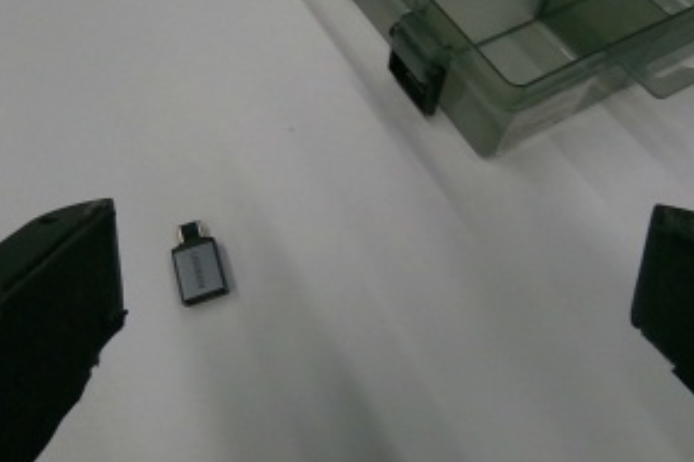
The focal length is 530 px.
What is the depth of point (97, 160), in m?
0.19
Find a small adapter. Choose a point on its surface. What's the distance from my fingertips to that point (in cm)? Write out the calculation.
Where the fingertips would meet: at (364, 207), depth ≈ 11.2 cm
Small adapter: at (197, 257), depth ≈ 16.5 cm
Forward = object depth - fingertip depth = 16.5 - 11.2 = 5.3 cm
Right of the fingertips ≈ -4.8 cm
Down from the fingertips ≈ 1.9 cm
Straight-line distance = sqrt(forward^2 + right^2 + down^2) = sqrt(5.3^2 + (-4.8)^2 + 1.9^2) = 7.4 cm
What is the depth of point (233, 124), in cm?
19.9
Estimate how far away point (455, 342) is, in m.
0.16
